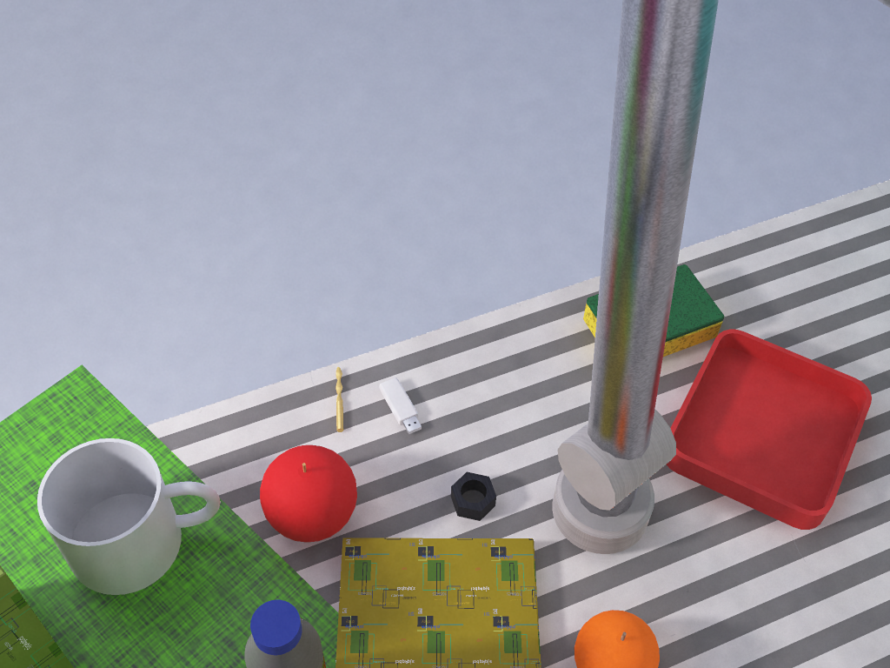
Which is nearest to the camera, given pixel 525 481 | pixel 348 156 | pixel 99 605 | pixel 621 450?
pixel 621 450

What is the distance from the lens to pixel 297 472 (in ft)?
2.690

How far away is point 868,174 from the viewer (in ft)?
7.990

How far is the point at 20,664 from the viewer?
0.731 metres

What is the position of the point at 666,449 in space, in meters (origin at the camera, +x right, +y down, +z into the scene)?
(0.160, 0.083, 0.792)

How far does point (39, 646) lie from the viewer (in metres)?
0.734

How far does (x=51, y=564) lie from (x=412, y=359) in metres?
0.339

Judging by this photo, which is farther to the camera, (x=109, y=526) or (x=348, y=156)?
(x=348, y=156)

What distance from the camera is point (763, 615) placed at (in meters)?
0.832

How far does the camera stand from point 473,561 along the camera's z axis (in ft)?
2.757

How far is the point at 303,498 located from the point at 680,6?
46.5 cm

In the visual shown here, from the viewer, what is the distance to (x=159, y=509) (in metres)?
0.794

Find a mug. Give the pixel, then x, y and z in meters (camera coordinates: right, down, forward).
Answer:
(109, 506), at (-0.268, 0.138, 0.872)

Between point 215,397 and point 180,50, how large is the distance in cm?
101.7

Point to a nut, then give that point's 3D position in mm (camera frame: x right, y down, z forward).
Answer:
(475, 484), at (25, 122, 884)

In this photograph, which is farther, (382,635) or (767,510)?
(767,510)

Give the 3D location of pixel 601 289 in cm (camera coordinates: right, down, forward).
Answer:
(9.6, -2.7, 66.8)

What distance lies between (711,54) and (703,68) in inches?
89.23

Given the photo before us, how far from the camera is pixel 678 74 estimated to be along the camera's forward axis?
52.9 cm
